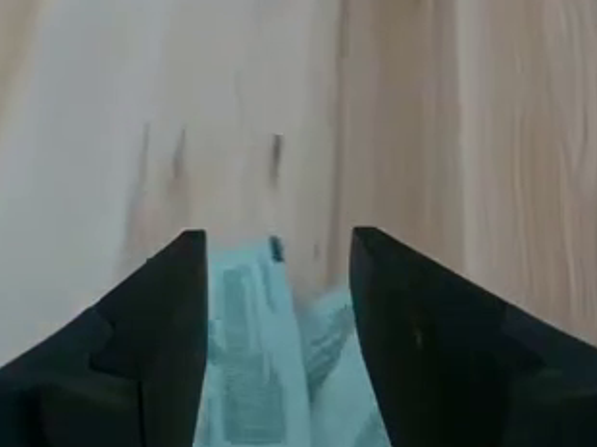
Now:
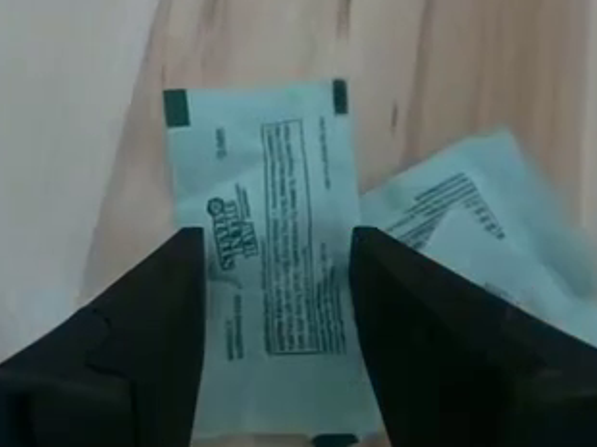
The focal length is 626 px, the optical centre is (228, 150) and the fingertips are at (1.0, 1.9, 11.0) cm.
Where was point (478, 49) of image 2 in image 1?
[377, 189]
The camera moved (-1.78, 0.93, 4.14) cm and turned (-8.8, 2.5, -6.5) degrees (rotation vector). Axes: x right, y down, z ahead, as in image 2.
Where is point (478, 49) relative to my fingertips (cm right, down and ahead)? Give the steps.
In image 1: (377, 189)
Lens distortion: small
With the camera's turn undone = (377, 189) rotated by (8.8, -2.5, 6.5) degrees = (349, 108)
Shift in x = 349 - 478 = -129 px
Pixels from centre = 349 - 228 = 121 px
Depth = (focal length * move right - pixels from centre * move ahead) / shift = (626 * (-1.78) - 121 * 4.14) / (-129) = (-1114.28 - 500.94) / (-129) = -1615.22 / (-129) = 12.5 cm
Right of the camera = (x - centre x) * depth / focal length = (478 - 228) * 12.5 / 626 = 5.0 cm
Down from the camera = (y - centre y) * depth / focal length = (49 - 150) * 12.5 / 626 = -2.0 cm
From the fingertips = (right, down, depth) - fingertips = (5.0, -2.0, 12.5) - (1.0, 1.9, 11.0) = (4.0, -3.9, 1.5) cm
Would the fingertips close on that exact spot? no
